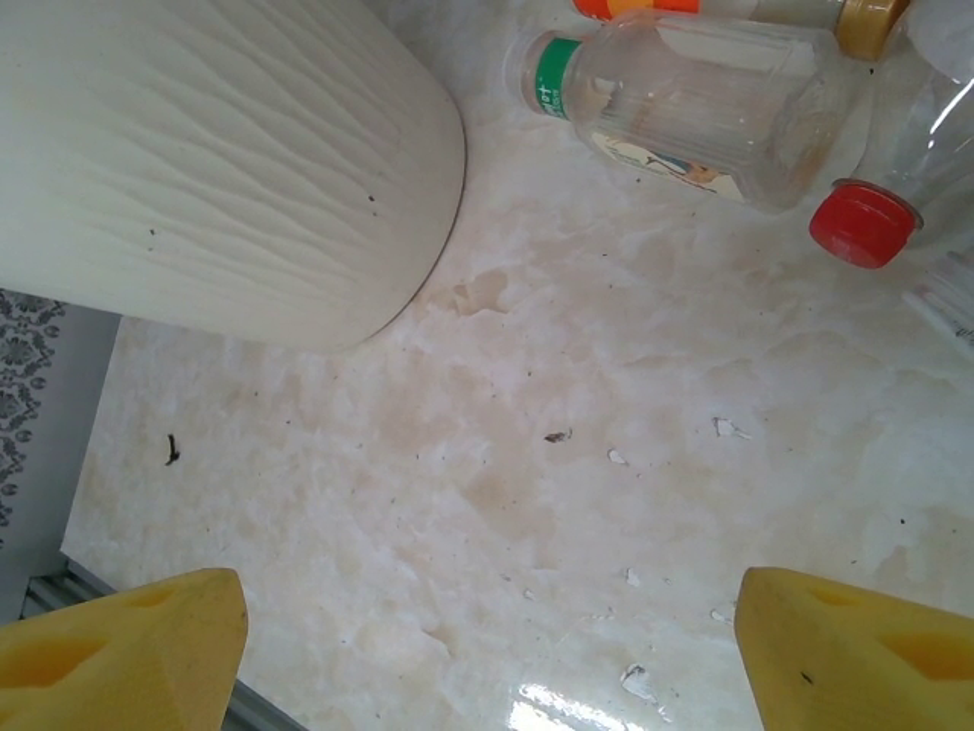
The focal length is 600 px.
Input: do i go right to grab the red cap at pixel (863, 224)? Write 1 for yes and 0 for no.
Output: 1
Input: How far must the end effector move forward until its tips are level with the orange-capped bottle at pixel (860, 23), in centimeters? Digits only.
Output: 18.8
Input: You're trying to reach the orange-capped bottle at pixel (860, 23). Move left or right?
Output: right
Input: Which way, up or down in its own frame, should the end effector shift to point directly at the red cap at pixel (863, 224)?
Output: up
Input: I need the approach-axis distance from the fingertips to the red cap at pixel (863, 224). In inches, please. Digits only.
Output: 5.2
